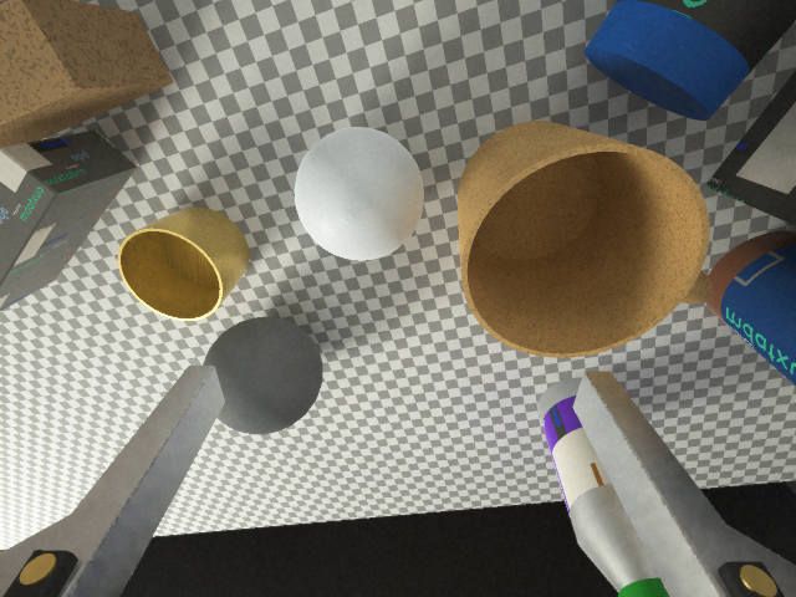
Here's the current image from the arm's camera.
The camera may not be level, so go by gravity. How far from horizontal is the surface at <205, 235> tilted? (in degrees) 89°
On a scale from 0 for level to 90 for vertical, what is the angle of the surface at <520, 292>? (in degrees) 88°
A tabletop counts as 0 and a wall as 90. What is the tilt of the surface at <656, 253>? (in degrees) 88°
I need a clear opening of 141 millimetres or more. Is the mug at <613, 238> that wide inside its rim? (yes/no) no
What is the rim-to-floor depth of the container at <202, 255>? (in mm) 30 millimetres
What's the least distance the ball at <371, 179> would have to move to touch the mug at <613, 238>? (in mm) 16 millimetres
